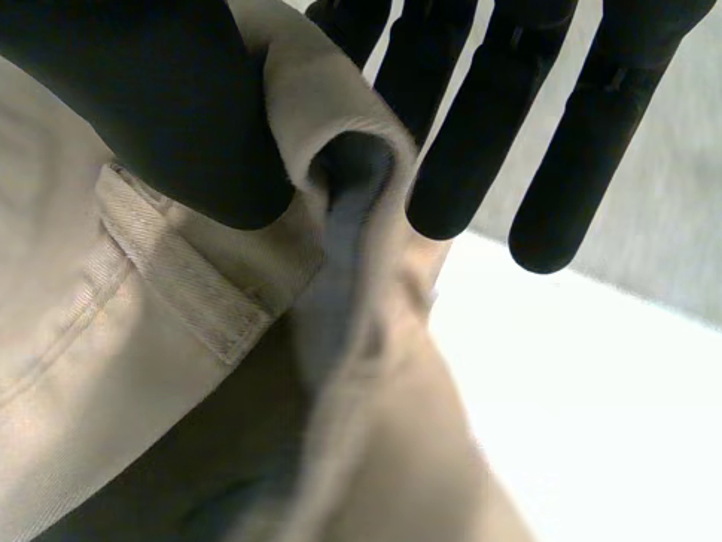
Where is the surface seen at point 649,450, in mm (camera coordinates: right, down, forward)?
(174, 108, 354)

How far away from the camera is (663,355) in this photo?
0.511m

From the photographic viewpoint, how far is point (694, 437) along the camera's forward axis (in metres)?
0.387

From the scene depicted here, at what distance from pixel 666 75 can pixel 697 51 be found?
3.4 centimetres

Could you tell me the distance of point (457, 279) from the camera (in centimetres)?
52.2

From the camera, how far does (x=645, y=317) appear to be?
0.597m

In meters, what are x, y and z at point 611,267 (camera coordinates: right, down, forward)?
(0.280, -0.004, 0.654)

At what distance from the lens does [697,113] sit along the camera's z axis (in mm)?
583

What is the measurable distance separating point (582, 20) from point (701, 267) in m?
0.290

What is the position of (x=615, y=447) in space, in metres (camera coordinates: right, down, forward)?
(0.149, 0.103, 0.344)

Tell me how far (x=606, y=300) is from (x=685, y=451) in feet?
0.872

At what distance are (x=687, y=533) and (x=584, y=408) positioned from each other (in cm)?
9.3

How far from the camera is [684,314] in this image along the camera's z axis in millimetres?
643

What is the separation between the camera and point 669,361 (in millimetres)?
499

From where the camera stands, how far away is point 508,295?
0.528 metres

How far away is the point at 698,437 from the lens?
1.273 feet
